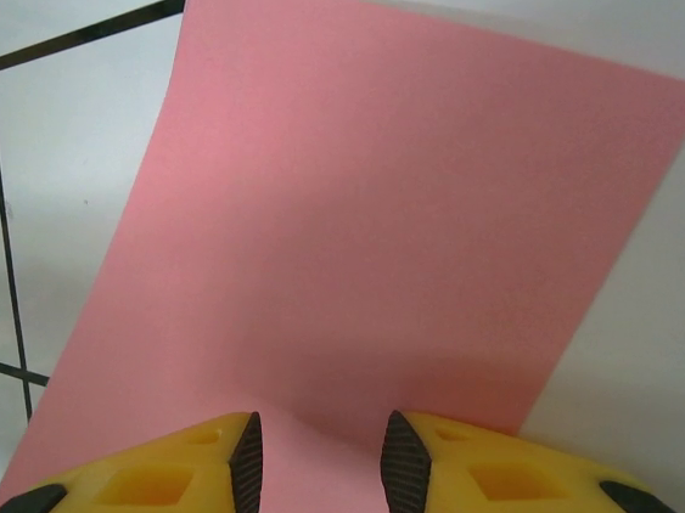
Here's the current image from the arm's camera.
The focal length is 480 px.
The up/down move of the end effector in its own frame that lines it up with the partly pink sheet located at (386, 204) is four centimetres up.
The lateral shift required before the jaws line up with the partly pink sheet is one centimetre right.
